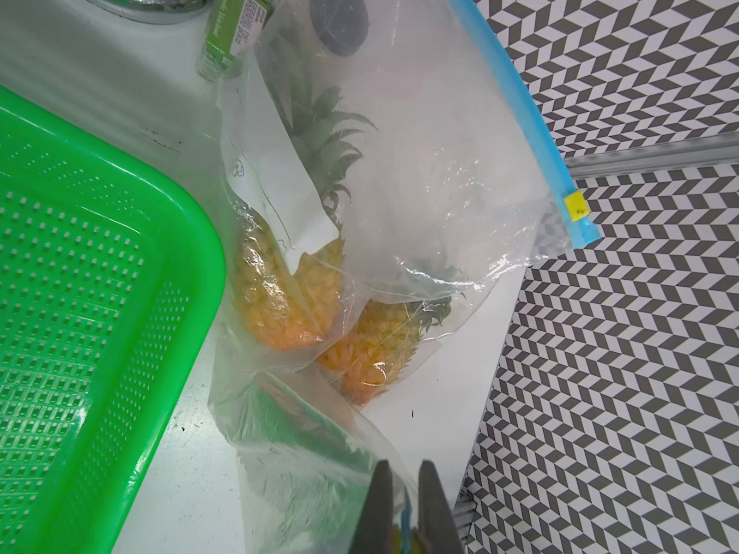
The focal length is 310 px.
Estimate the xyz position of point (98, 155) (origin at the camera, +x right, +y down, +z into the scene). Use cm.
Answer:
(-15.6, -6.5, 19.0)

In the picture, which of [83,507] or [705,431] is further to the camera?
[705,431]

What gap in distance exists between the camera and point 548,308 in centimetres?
63.9

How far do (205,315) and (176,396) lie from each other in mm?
59

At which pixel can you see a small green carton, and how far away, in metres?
(231,33), 0.241 metres

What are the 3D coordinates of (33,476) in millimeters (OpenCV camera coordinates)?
(-280, 156, 264)

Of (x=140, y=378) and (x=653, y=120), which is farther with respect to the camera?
(x=653, y=120)

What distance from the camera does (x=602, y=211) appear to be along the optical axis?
1.961ft

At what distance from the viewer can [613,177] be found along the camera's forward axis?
59.2cm

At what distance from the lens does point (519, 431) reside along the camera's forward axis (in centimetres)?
62.9

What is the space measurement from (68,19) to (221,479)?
0.410 metres

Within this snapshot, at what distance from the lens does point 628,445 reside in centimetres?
48.0

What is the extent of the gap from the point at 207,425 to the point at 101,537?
0.124 meters

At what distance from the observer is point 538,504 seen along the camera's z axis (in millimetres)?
568

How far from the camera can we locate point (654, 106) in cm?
44.7

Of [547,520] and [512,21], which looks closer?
[512,21]

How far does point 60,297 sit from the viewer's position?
0.854 feet

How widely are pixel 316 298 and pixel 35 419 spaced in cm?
24.7
